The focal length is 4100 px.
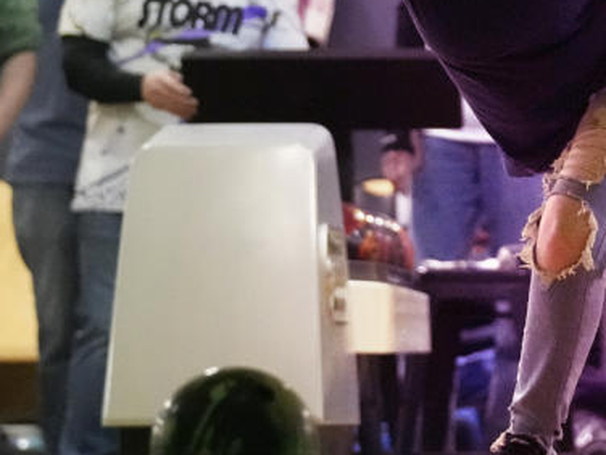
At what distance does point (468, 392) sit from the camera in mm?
12264

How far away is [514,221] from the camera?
10.4 m

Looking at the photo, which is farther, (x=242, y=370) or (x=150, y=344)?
(x=150, y=344)

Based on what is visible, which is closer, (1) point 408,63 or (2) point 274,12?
(1) point 408,63

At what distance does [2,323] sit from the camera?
14.4 metres

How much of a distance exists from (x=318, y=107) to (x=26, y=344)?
240 inches

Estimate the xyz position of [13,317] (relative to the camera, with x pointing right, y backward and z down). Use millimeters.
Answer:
(-1015, -14402, 314)

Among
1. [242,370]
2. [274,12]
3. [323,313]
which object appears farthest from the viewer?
[274,12]

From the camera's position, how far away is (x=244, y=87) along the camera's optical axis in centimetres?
832

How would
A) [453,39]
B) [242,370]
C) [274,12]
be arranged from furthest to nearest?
[274,12] → [453,39] → [242,370]

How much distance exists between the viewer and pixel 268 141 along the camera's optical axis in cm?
776

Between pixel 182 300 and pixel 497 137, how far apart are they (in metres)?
1.40

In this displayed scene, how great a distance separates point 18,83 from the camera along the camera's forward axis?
9412 mm

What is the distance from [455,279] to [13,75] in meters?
1.27

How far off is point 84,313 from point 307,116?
1.49 m

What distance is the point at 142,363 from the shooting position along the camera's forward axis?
753cm

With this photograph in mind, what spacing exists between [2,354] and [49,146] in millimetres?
4101

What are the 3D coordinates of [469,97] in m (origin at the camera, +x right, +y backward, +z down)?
(0.25, -6.13, -0.19)

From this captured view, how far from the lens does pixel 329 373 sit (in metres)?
7.53

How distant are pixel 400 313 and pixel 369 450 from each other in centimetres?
51

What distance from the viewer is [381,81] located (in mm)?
8079

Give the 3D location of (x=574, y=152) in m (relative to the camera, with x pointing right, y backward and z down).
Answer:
(0.38, -5.79, -0.11)
